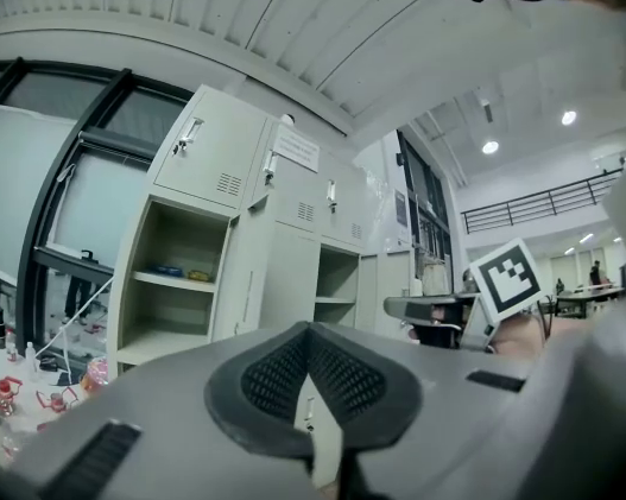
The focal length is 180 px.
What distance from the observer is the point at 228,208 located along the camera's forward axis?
495 millimetres

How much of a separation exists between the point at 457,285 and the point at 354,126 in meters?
4.927

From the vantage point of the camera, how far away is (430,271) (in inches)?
94.90

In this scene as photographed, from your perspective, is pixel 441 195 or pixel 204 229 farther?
pixel 441 195

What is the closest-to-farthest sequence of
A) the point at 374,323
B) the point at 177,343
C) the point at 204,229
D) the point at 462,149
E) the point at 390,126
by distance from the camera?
the point at 177,343 < the point at 374,323 < the point at 204,229 < the point at 390,126 < the point at 462,149

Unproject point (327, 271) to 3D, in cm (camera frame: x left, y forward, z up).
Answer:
(-8.4, 106.4, -12.8)

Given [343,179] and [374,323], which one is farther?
[343,179]

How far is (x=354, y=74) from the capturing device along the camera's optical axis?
1125 millimetres

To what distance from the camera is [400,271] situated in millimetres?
662

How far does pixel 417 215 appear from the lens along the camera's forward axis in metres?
3.006

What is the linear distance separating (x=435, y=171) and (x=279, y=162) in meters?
5.941

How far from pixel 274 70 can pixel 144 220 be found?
1.581 m

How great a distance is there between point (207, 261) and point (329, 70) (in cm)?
175.6

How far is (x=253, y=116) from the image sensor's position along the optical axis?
1.857 ft

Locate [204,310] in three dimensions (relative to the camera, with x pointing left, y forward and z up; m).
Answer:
(0.509, 0.761, -0.297)

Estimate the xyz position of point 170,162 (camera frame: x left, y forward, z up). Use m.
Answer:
(0.412, 0.396, 0.248)

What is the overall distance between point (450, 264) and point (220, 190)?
571.1cm

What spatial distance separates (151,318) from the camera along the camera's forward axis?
1.947ft

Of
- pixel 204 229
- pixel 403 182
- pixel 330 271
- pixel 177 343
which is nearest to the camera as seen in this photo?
pixel 177 343

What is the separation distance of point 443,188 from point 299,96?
5.595 m

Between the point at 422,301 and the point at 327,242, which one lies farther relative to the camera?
the point at 327,242

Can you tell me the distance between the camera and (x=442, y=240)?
4085 mm

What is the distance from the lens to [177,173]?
408 millimetres
